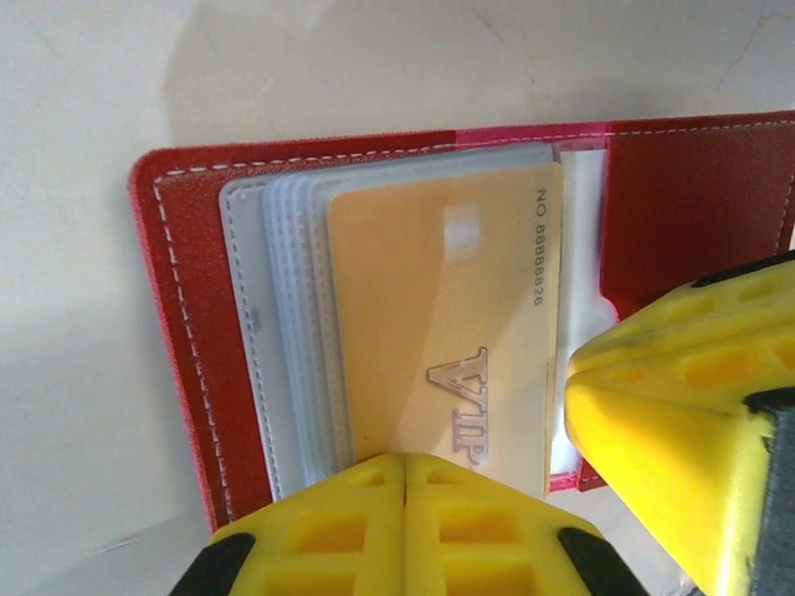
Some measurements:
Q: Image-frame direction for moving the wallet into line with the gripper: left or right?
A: left
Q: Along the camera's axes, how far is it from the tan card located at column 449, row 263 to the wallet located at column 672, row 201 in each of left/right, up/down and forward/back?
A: right: 6.1 cm, up: 1.8 cm, forward: 3.6 cm
